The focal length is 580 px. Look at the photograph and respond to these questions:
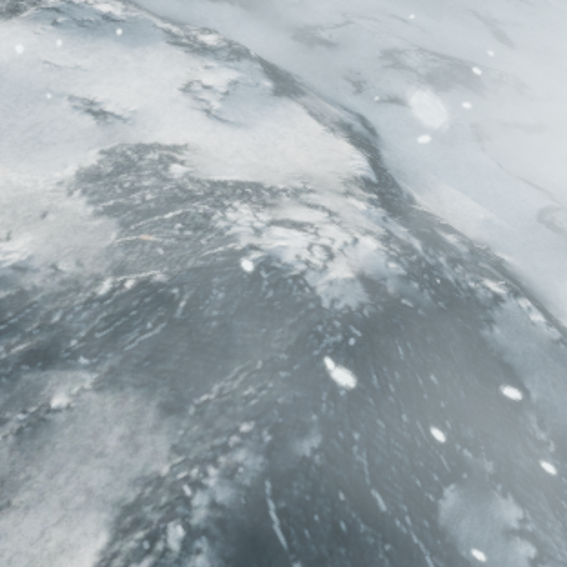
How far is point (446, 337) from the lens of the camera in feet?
10.9

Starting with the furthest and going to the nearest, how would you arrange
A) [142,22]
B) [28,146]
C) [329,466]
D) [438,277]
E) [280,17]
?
[280,17]
[142,22]
[28,146]
[438,277]
[329,466]

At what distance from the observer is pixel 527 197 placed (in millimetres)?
6316

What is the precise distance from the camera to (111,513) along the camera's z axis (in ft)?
7.58

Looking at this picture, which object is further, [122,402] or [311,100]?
[311,100]

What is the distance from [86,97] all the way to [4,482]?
3436 millimetres

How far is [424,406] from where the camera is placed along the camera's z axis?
2958 mm

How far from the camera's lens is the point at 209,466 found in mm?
2488

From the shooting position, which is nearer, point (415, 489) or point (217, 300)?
point (415, 489)

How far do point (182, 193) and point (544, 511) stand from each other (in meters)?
2.74

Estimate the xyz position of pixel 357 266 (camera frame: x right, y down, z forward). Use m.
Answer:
(0.42, -0.08, 3.37)

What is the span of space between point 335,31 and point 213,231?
6092mm

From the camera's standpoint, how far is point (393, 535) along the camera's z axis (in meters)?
2.53

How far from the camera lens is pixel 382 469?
2.67 metres

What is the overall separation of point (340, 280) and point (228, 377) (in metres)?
0.89

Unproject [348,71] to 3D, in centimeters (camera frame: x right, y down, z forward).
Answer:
(78, -255, 757)

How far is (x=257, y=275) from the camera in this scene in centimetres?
308

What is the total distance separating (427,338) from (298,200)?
4.25ft

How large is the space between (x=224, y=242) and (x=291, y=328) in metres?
0.68

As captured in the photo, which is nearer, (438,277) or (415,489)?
(415,489)

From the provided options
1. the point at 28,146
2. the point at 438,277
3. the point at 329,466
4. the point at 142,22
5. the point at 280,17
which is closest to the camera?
the point at 329,466

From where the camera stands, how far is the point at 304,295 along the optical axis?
3.06 meters

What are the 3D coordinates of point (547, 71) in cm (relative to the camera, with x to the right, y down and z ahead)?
(433, -340, 1016)
